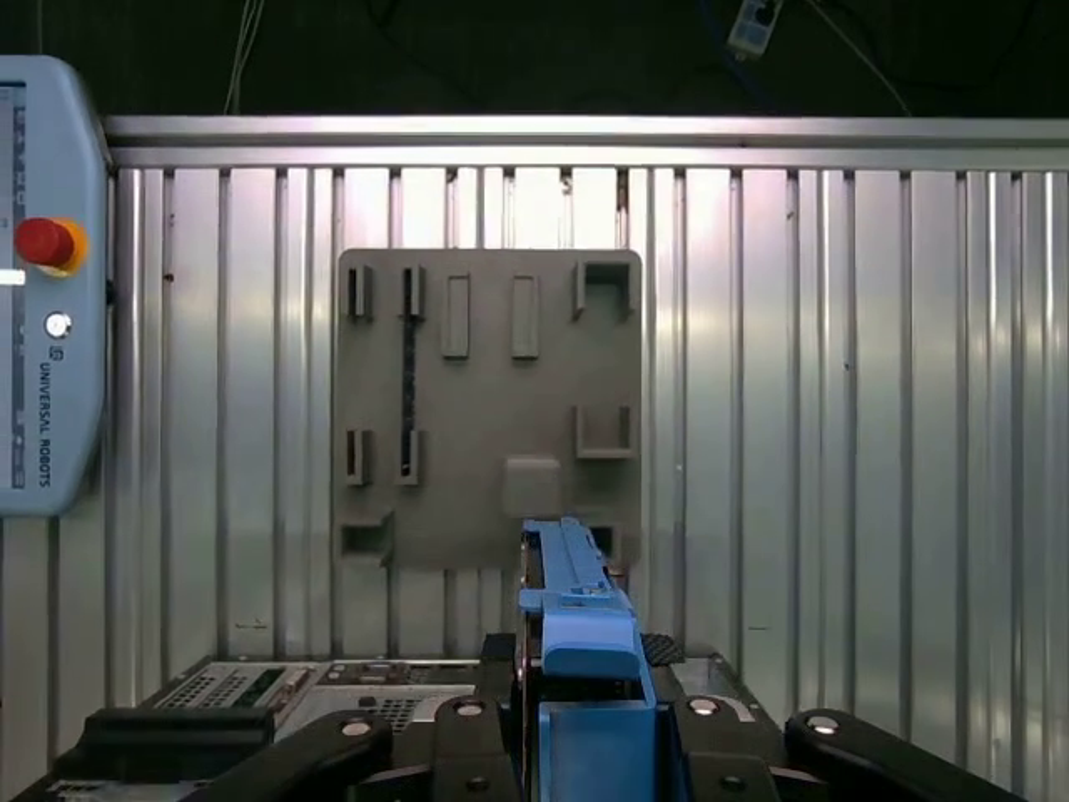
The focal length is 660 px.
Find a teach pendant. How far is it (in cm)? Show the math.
Pixel: (42, 284)
Edge pixels: (54, 59), (54, 515)
Apparent span = 515 - 59 = 456 px
Physical span ≈ 29.4 cm
Depth = focal length · physical span / apparent span = 660 · 29.4 / 456 = 42.6 cm
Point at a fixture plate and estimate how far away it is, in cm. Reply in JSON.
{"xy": [488, 403], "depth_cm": 44.9}
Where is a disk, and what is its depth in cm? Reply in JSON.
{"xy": [568, 610], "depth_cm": 13.8}
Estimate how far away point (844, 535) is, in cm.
45.8
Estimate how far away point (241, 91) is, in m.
1.312
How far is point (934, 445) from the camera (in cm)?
45.9
